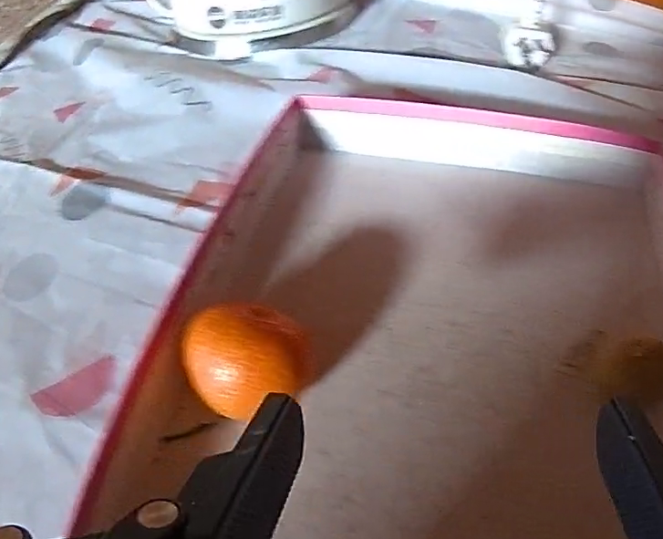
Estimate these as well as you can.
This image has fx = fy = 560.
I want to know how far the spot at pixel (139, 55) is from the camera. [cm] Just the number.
38.9
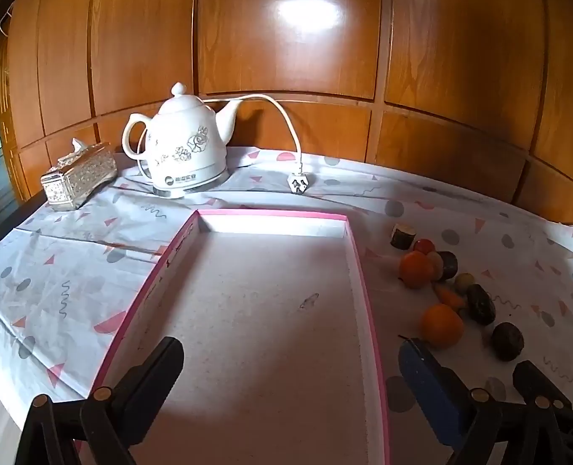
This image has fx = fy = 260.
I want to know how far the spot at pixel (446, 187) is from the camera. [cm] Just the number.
46.9
